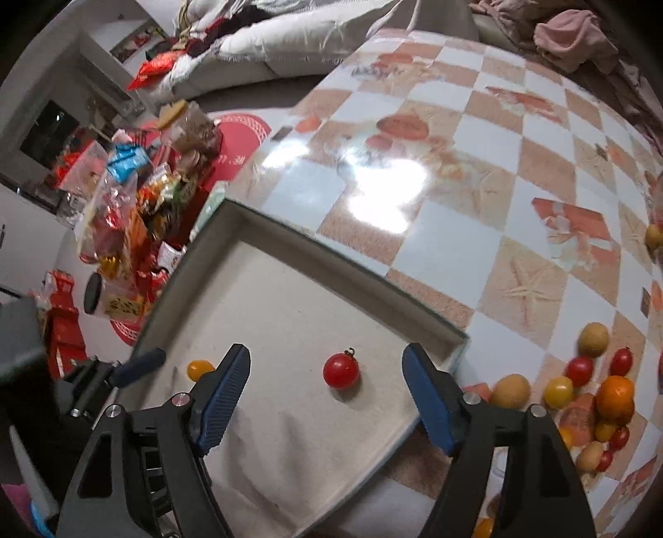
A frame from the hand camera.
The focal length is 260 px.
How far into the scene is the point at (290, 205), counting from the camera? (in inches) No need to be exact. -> Around 9 inches.
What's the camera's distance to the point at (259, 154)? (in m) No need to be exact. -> Approximately 0.25 metres.
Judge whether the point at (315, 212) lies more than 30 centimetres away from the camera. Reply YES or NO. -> NO
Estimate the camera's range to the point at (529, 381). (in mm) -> I'd estimate 119 millimetres.
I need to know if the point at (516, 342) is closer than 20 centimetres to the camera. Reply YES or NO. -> YES
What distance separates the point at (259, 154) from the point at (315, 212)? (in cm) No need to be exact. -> Around 12 centimetres.
